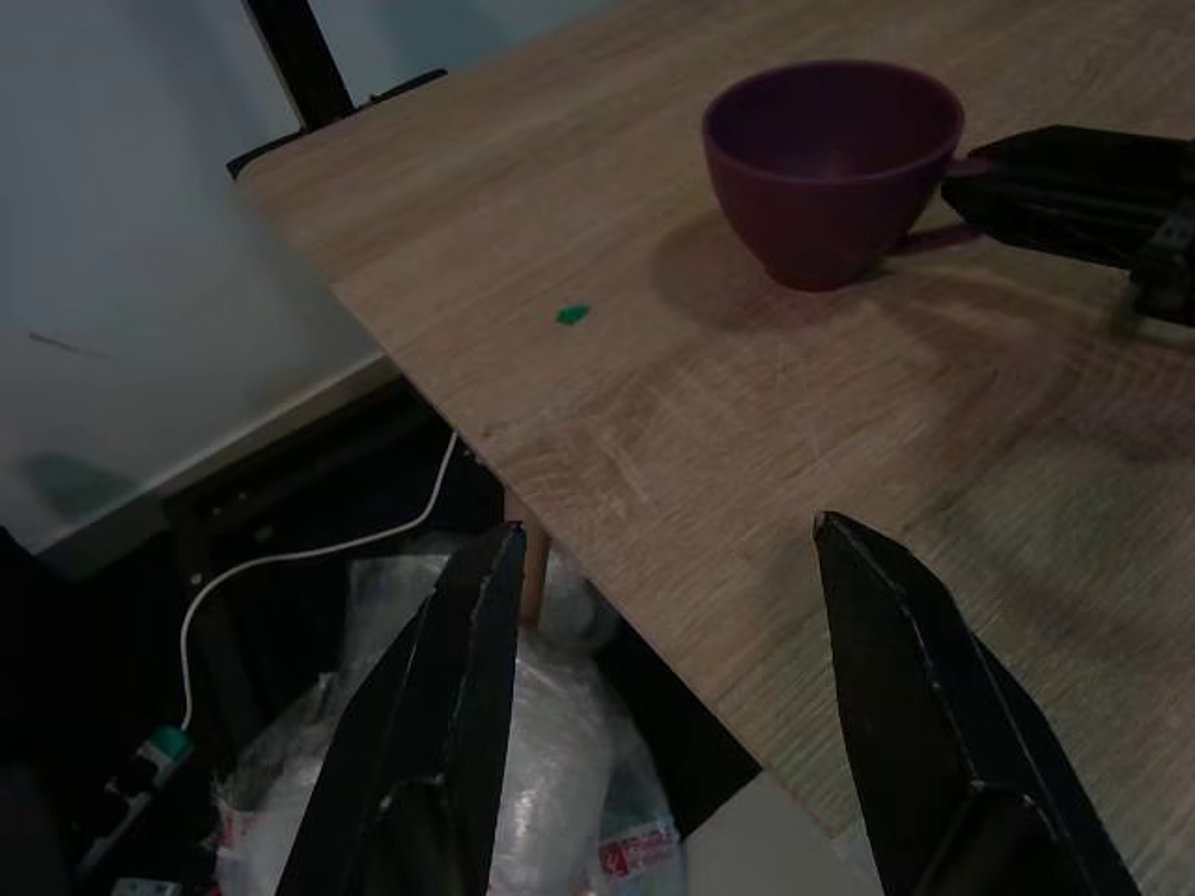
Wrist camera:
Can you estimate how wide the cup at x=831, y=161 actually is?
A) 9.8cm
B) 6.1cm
A) 9.8cm
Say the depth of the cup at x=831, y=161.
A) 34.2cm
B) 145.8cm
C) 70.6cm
A) 34.2cm
